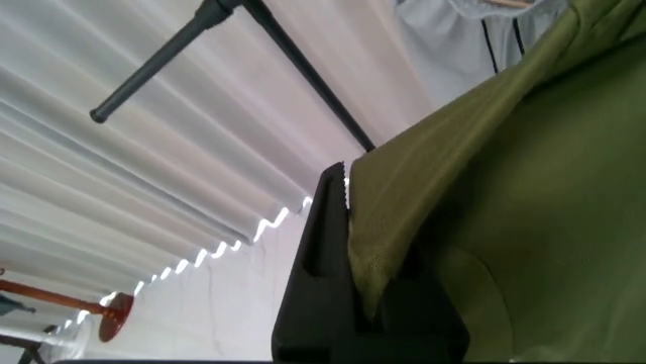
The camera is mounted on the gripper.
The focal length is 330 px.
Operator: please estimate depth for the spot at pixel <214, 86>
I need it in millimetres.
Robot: 1268 mm
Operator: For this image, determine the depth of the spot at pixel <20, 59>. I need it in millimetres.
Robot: 1127 mm
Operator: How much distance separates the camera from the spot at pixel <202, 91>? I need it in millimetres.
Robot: 1277 mm
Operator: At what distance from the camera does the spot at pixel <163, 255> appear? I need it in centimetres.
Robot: 207.4 cm
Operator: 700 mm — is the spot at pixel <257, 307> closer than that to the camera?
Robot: No
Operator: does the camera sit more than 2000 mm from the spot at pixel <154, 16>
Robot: No
